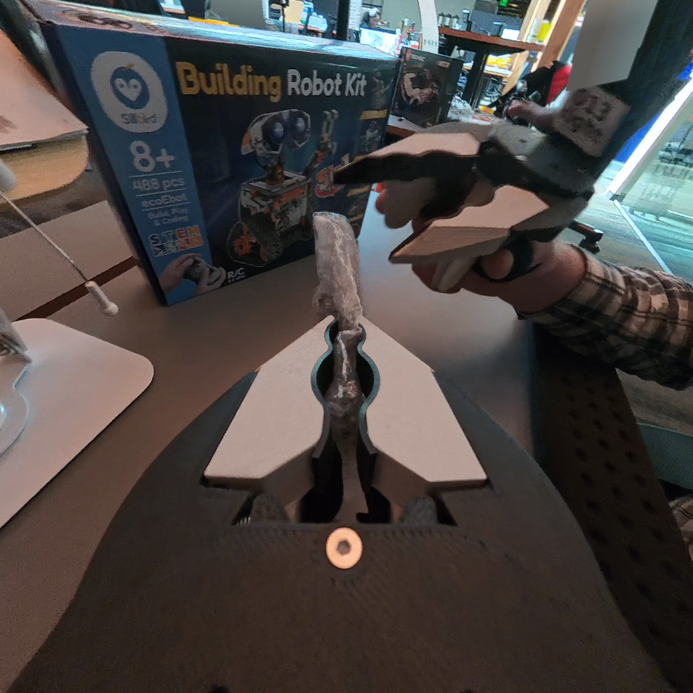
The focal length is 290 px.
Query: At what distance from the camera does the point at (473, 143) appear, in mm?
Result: approximately 186 millimeters
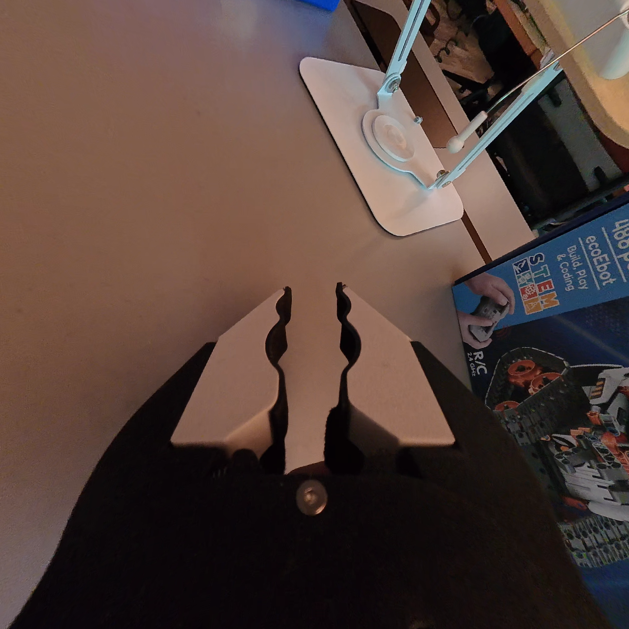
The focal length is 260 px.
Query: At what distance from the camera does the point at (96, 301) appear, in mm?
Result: approximately 147 millimeters
